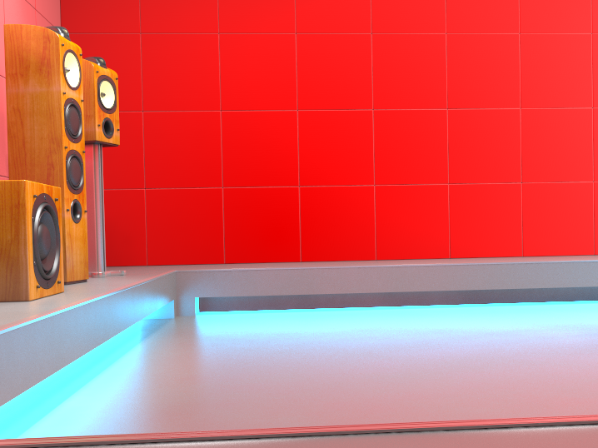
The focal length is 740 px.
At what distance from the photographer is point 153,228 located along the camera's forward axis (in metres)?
4.85

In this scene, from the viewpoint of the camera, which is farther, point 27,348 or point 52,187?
point 52,187

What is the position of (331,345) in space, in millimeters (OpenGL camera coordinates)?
(124, -471, -2827)

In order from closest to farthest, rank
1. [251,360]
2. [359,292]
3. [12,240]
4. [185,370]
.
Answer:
[12,240]
[185,370]
[251,360]
[359,292]

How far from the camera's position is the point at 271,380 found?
7.14ft

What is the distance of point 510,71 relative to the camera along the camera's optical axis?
4.94 m

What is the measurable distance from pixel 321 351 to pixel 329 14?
2.89 metres

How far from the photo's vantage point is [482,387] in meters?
1.99

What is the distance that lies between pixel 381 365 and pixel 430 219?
2642mm

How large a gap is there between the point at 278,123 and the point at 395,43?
94 cm

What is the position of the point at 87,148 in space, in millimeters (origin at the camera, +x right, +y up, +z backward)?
(-1016, 360, -3624)

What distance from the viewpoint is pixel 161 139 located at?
192 inches

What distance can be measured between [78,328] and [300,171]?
2.94m

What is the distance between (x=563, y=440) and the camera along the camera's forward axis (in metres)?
0.61

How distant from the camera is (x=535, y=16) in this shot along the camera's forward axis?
4949 millimetres

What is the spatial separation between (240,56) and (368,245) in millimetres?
1493

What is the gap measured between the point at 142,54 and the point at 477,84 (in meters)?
2.20

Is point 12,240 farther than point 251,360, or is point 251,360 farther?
point 251,360

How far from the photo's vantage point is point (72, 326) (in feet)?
6.65

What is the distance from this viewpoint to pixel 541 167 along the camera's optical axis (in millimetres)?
4932

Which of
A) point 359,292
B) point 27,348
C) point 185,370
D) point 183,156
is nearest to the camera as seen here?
point 27,348

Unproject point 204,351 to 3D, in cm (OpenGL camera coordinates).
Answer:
(-35, -48, -277)

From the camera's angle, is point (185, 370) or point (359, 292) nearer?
point (185, 370)
